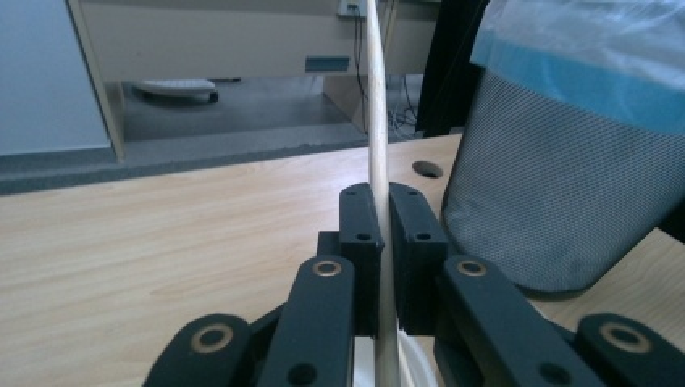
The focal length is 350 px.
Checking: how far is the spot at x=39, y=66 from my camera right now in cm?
113.5 cm from the camera.

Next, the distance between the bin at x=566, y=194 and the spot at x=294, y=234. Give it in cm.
The distance is about 26.8 cm.

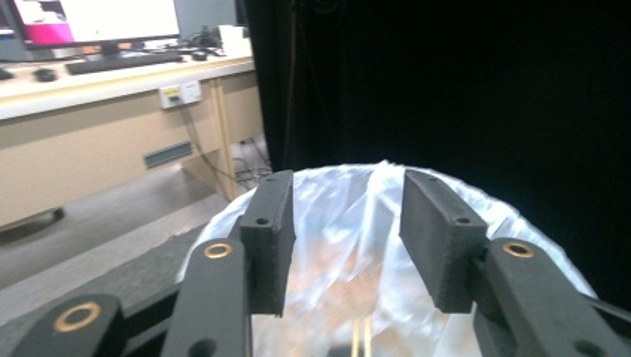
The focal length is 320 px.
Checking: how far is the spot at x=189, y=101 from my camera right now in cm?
138.5 cm from the camera.

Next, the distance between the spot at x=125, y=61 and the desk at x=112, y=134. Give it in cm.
The distance is about 35.4 cm.

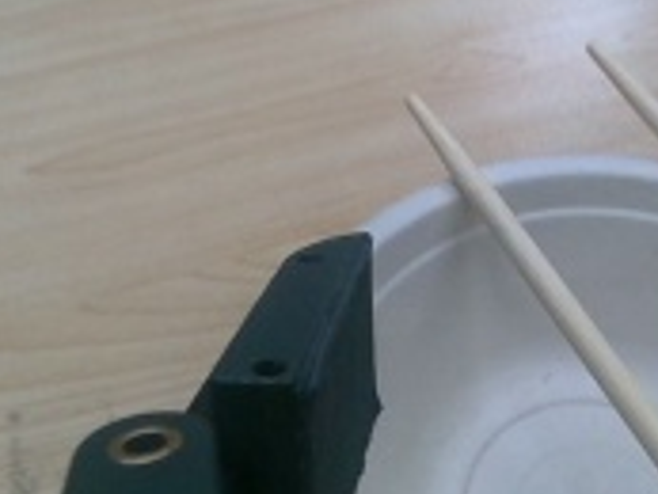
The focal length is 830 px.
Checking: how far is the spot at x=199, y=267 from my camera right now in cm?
23.3 cm from the camera.

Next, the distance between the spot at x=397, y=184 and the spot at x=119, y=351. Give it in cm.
The distance is about 9.0 cm.

